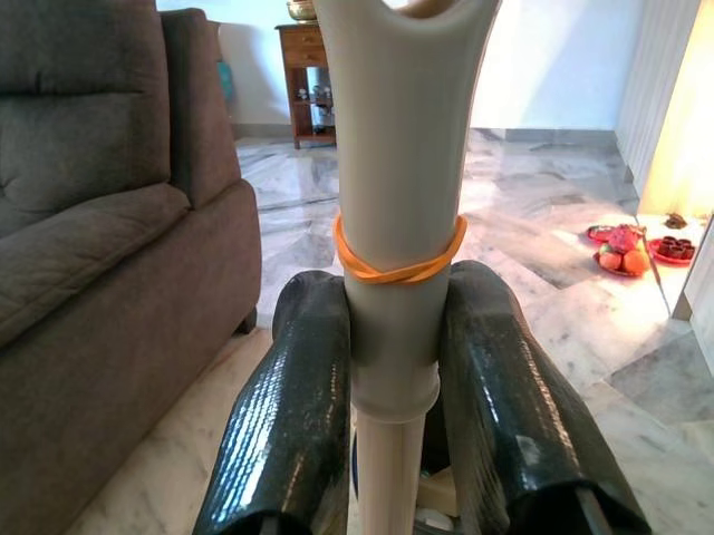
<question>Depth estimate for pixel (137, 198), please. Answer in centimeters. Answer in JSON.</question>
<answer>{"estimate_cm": 87.3}</answer>
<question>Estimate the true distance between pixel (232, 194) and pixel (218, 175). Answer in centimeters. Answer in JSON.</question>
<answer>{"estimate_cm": 6.4}</answer>
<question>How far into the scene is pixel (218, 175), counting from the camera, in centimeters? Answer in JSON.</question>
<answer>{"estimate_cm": 103.7}</answer>
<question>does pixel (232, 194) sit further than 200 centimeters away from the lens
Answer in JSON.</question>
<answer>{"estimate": false}</answer>
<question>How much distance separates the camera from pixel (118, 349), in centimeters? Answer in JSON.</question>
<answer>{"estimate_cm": 82.8}</answer>
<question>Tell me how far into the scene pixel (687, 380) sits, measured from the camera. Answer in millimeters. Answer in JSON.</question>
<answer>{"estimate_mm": 1090}</answer>
